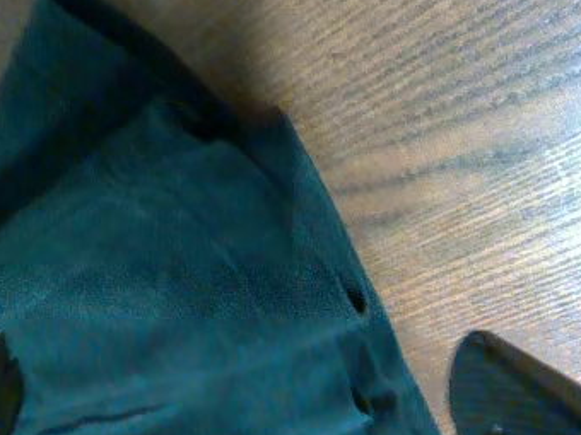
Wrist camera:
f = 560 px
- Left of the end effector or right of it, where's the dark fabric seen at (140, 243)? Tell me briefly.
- My answer: left.
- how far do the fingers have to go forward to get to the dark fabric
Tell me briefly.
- It's 70 millimeters.
